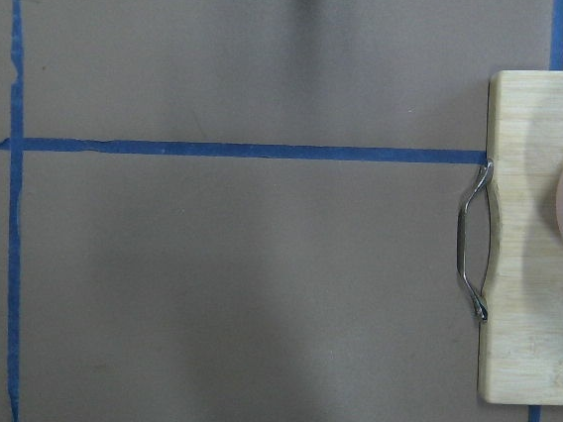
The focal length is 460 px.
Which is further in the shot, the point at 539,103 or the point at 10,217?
the point at 10,217

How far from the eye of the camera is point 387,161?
0.34 metres

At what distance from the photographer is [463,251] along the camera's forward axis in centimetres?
34.1

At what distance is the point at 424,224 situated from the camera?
0.34 meters

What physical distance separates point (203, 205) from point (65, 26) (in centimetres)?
17.1

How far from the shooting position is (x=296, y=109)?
343 millimetres

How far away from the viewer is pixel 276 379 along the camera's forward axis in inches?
13.84

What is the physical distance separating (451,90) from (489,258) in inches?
4.98

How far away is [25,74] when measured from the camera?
349 mm

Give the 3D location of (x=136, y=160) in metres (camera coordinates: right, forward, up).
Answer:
(-0.110, 0.349, 0.038)

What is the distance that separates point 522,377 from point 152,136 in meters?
0.33

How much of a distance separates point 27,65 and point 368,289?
310 mm

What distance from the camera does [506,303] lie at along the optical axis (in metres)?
0.33

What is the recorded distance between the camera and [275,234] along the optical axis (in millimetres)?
347

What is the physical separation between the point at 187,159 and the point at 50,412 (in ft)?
0.75

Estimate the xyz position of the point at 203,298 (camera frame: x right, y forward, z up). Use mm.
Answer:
(-60, 351, -67)

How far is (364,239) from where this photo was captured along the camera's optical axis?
1.132ft

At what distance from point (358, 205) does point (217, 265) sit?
0.12 m

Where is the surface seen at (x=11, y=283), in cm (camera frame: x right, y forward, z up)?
(-21.0, 35.6, -5.7)

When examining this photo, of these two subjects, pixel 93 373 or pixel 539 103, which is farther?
pixel 93 373
